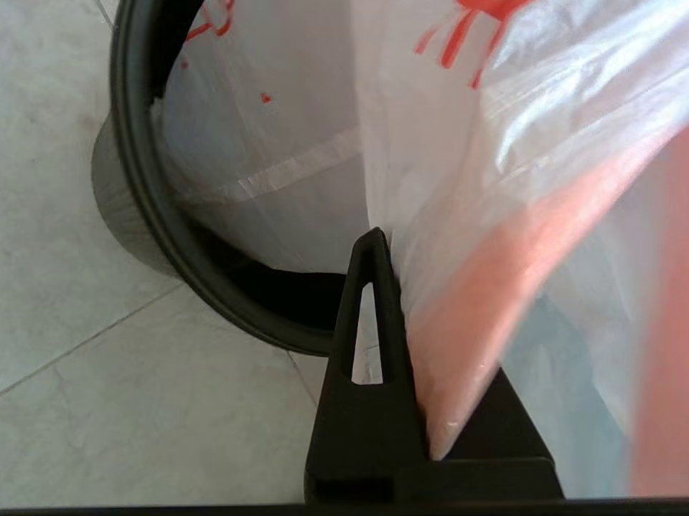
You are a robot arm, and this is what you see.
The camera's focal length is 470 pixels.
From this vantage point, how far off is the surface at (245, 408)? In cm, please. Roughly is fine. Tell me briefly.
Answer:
Somewhere near 49 centimetres.
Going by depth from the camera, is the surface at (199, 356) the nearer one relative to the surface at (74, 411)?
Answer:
No.
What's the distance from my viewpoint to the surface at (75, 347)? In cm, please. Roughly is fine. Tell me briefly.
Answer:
Roughly 40 centimetres.
